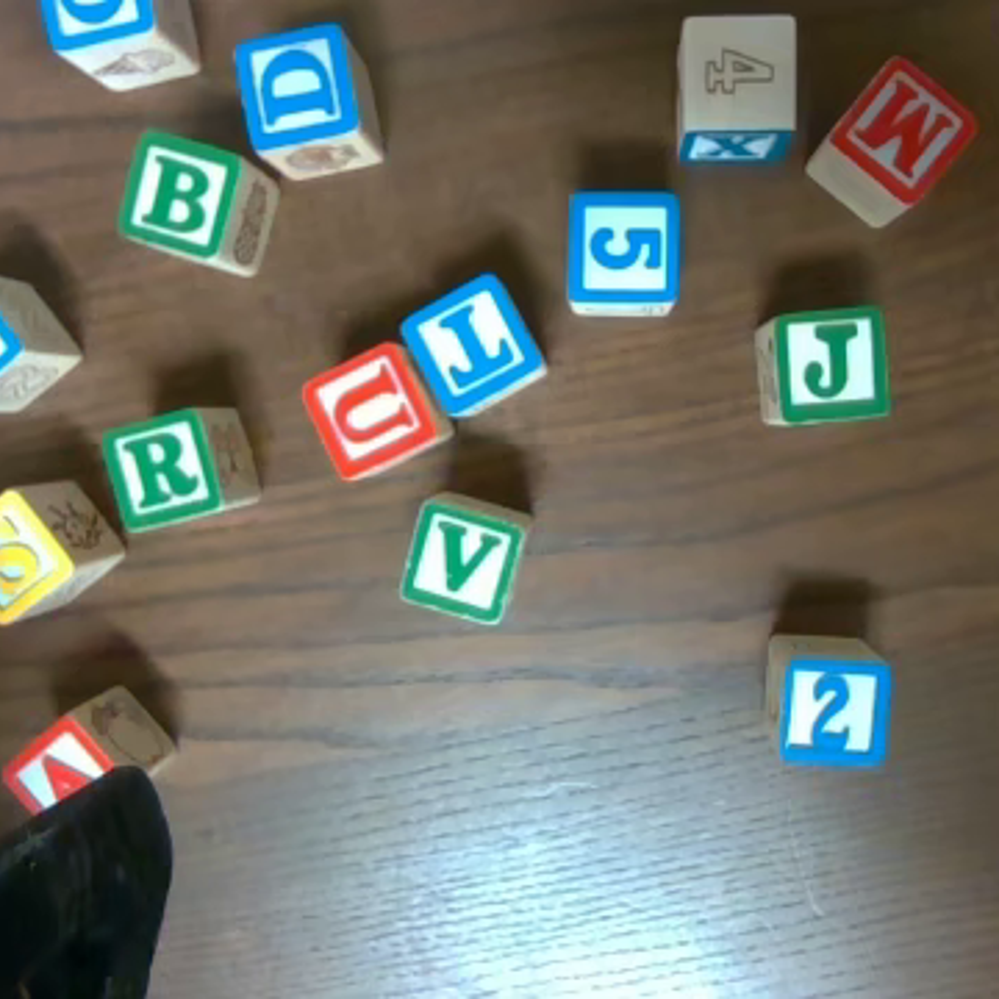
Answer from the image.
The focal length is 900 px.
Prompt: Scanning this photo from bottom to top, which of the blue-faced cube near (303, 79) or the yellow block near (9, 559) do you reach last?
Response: the blue-faced cube

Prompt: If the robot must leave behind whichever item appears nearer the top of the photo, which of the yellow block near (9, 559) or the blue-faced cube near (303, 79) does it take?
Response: the yellow block

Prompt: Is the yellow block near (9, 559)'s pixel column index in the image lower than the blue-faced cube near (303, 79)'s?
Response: yes

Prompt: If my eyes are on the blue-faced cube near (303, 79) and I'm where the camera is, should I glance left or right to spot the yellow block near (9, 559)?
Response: left

